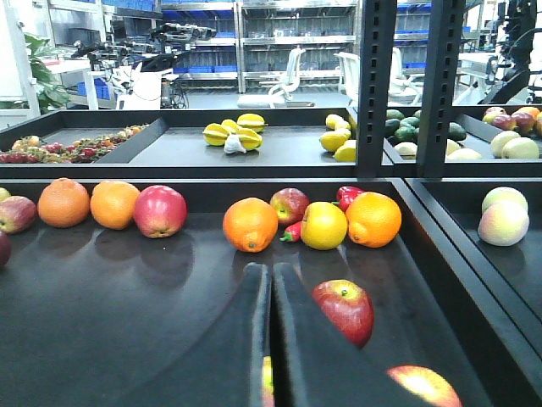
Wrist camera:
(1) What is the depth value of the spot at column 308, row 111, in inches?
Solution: Somewhere near 63.7 in.
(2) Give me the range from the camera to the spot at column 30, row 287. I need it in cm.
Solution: That's 63.8 cm.
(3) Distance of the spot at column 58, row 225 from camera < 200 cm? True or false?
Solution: True.
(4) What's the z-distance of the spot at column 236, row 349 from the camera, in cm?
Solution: Looks like 7.2 cm.
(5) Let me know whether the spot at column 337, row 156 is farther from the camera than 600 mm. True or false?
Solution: True.
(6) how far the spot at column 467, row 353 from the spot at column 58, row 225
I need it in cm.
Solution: It's about 72.3 cm.
